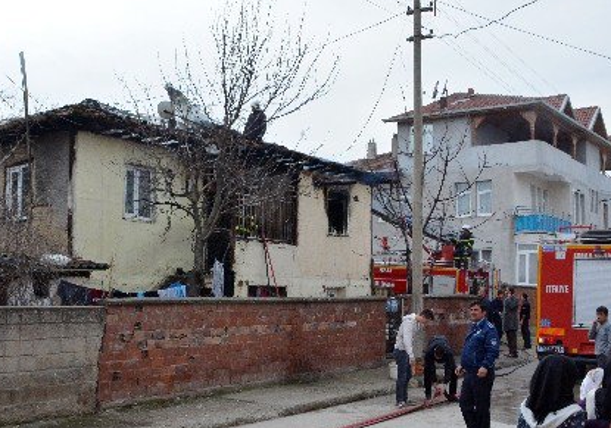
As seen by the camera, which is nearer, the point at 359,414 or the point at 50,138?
the point at 359,414

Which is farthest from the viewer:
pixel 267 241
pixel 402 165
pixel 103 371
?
pixel 402 165

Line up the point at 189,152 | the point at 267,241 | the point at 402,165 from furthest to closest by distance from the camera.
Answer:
the point at 402,165, the point at 267,241, the point at 189,152

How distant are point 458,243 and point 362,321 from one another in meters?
6.84

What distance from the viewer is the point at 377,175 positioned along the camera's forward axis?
2403 centimetres

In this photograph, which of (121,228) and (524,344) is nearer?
(121,228)

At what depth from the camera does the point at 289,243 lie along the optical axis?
2228cm

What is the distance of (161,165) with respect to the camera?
1847cm

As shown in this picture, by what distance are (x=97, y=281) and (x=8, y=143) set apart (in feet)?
12.7

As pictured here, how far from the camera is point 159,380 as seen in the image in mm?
12258

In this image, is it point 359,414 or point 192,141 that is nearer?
point 359,414

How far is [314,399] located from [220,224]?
25.0ft

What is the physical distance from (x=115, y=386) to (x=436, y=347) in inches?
213

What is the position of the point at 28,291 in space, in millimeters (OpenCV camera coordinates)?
(-4631, 1308, 13828)

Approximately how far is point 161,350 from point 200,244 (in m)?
5.47

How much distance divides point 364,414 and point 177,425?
324 cm

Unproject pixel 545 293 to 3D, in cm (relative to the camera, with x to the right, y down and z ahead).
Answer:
(493, 163, 1689)

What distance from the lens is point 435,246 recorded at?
114 ft

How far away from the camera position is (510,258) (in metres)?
37.7

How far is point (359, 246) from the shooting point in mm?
25006

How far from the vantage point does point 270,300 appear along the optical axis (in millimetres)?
14759

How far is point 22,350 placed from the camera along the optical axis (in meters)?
10.4

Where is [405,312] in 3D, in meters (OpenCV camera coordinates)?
(2.33, 2.29, 19.10)
